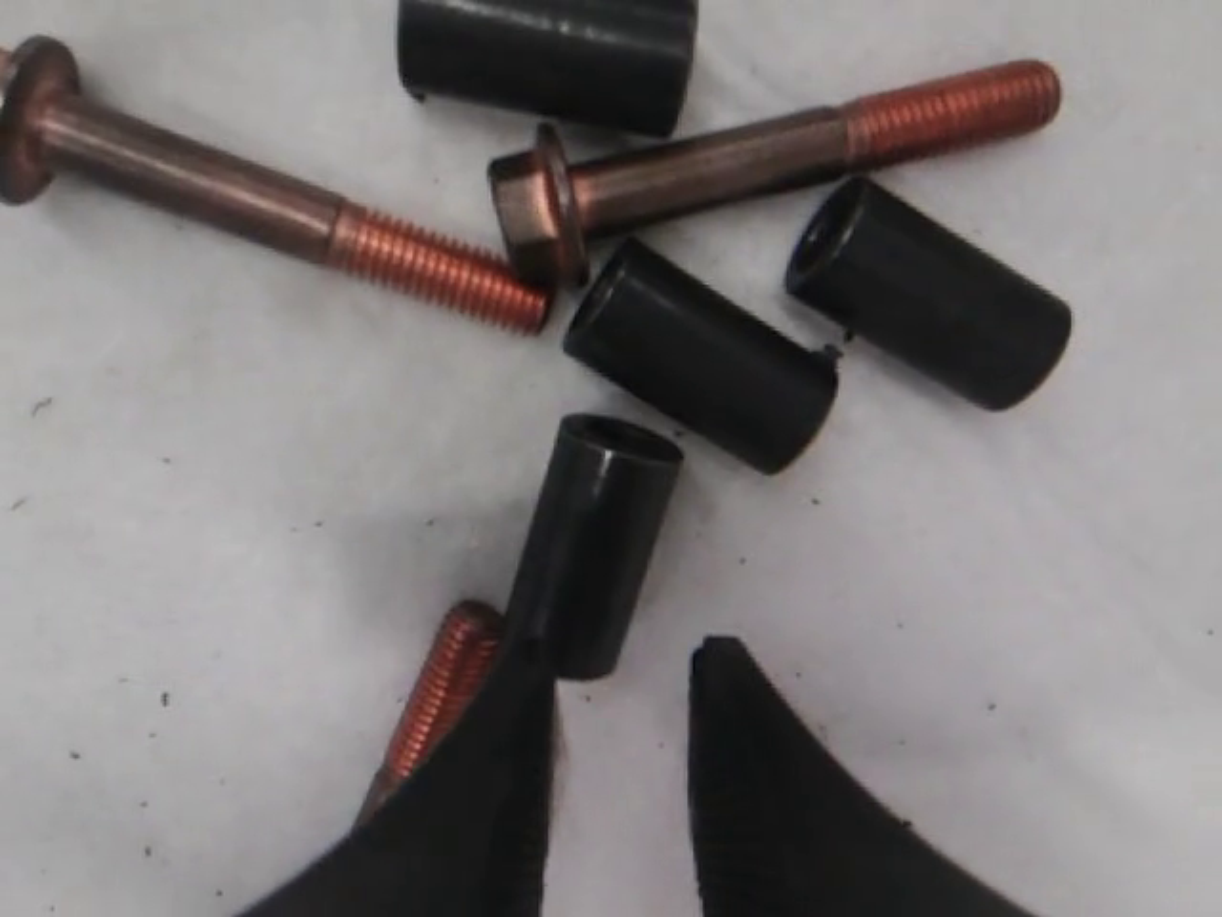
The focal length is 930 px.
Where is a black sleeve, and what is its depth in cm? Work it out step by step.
Pixel: (594, 545)
Edge pixels: (529, 528), (645, 566)
Span in the image = √((645 - 529)² + (566 - 528)²) = 122 px
True span ≈ 1.6 cm
Distance from the camera = focal length · true span / span in the image = 930 · 1.6 / 122 = 12.2 cm
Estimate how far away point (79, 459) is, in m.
0.13
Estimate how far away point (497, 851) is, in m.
0.07
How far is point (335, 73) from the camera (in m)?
0.12
